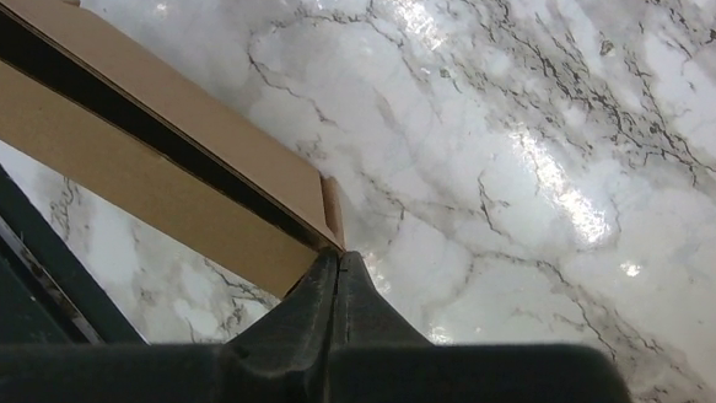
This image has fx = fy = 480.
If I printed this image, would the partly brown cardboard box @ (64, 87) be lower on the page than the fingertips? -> No.
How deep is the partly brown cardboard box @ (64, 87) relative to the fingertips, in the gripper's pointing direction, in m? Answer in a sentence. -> Counting only the direction the gripper points, the partly brown cardboard box @ (64, 87) is ahead of the jaw tips by 0.027 m.
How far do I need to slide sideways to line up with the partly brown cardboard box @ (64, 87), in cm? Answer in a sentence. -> The left/right displacement of the partly brown cardboard box @ (64, 87) relative to the tool tip is 7.5 cm to the left.
